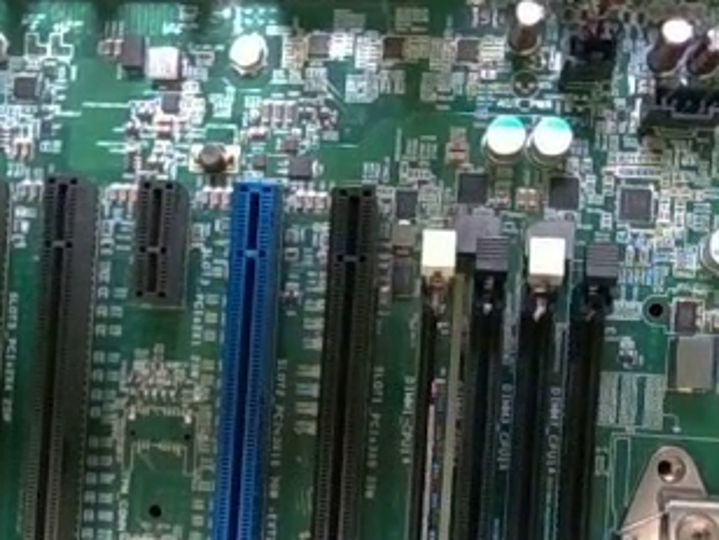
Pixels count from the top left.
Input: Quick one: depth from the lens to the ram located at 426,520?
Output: 18.7 cm.
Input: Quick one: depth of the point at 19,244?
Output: 20.4 cm.
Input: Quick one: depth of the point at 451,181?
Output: 19.8 cm.
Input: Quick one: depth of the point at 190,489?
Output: 19.4 cm.
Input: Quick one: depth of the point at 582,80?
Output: 19.7 cm.
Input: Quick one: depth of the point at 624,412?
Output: 18.8 cm.
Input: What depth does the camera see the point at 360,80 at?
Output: 20.3 cm.
